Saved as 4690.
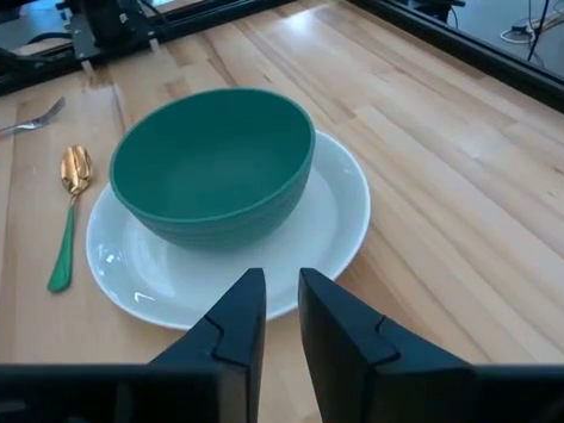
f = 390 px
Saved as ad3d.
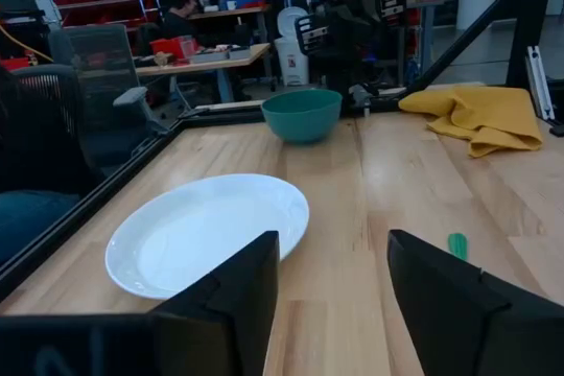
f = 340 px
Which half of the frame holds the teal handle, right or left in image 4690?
Left
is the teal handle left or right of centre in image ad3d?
Right
